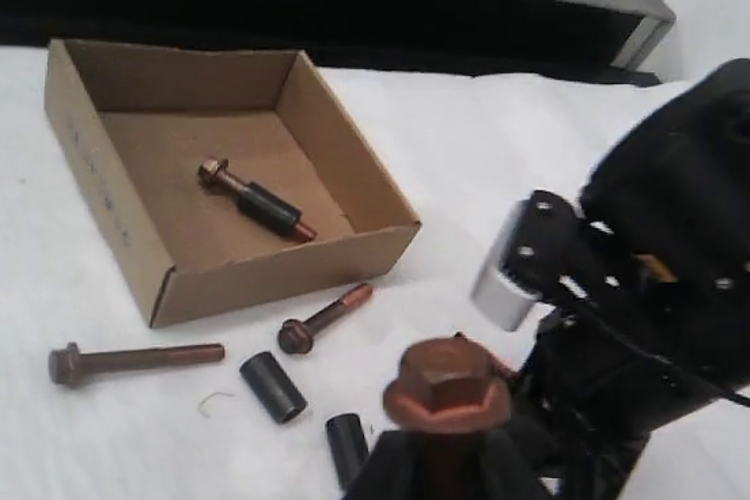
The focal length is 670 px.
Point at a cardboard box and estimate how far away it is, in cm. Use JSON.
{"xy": [137, 112], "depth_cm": 40.2}
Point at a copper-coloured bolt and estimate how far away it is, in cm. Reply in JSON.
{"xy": [279, 216], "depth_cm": 38.6}
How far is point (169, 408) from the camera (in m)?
0.306
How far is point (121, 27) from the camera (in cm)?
46.7
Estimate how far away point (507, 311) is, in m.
0.254
